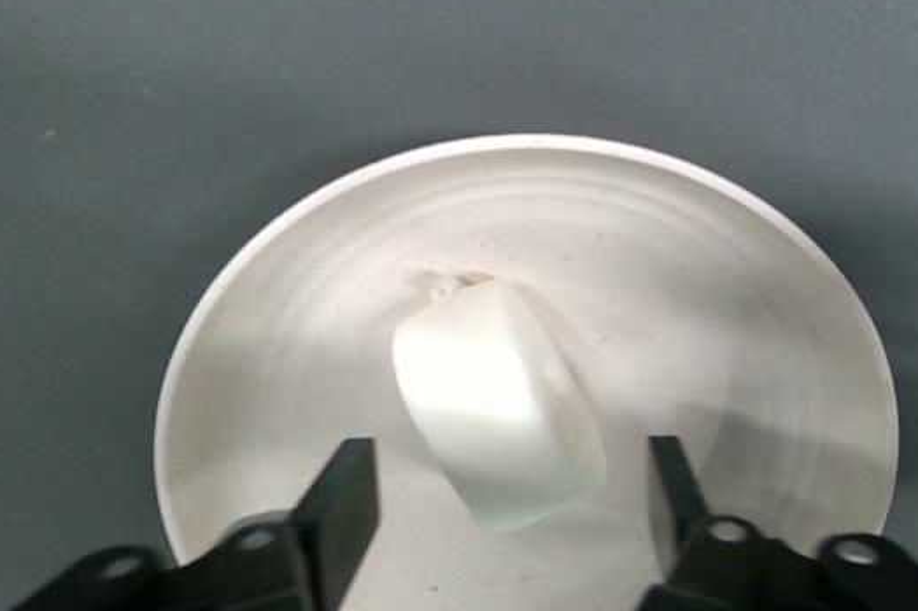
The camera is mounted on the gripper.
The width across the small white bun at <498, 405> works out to 4 cm.
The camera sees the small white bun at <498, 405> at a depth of 16 cm.
